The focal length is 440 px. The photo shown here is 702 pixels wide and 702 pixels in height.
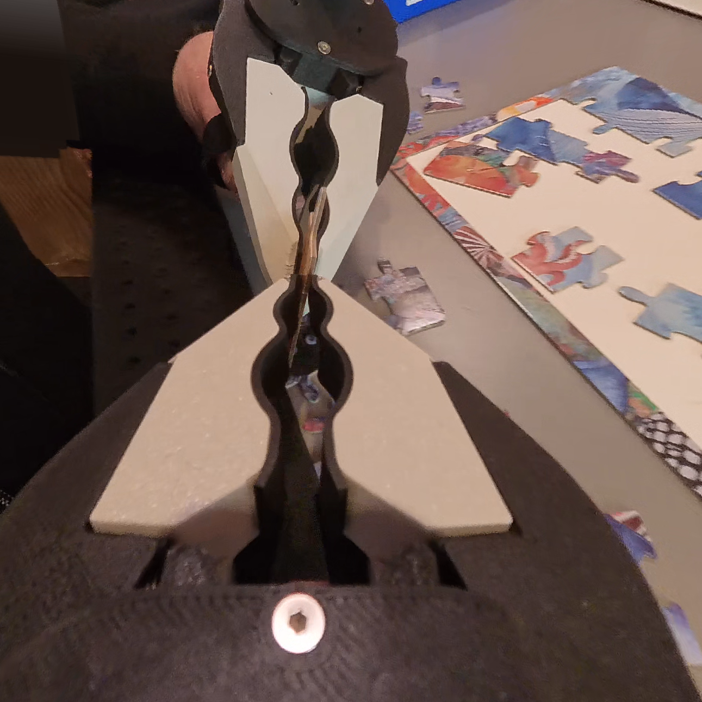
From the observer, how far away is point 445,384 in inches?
3.67

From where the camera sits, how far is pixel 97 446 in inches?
2.84

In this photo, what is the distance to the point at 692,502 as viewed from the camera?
7.47 inches

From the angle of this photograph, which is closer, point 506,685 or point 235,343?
point 506,685

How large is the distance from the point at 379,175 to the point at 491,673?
174mm

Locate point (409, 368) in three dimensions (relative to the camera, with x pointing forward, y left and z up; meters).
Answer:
(0.096, -0.012, -0.003)

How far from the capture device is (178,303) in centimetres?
24.9

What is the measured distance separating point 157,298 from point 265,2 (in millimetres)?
163

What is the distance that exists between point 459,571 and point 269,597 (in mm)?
26

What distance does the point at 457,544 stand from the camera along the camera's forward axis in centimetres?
6.6

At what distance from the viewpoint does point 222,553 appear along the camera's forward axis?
71 mm

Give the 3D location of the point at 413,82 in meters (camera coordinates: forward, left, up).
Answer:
(0.405, -0.057, 0.256)

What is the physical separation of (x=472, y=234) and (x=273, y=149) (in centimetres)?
16.0

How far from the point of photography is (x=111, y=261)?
0.276 meters

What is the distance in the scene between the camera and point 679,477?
195 millimetres

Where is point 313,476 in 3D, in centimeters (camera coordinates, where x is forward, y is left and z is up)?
(20.0, 1.8, -5.5)

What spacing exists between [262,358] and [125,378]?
0.537 feet

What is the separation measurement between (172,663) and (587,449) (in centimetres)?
19.8

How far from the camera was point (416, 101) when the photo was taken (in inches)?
15.08
